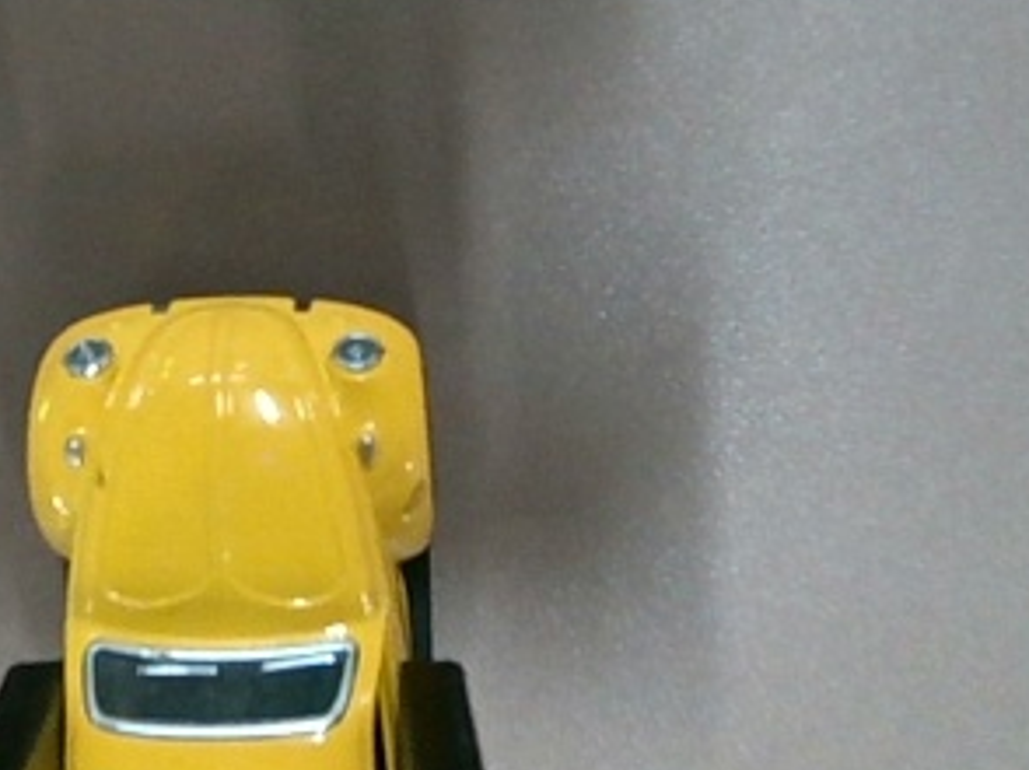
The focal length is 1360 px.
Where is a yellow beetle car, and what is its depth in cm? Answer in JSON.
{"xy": [229, 446], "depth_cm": 14.2}
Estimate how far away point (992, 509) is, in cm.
16.5
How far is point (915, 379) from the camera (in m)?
0.163
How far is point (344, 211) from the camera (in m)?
0.165
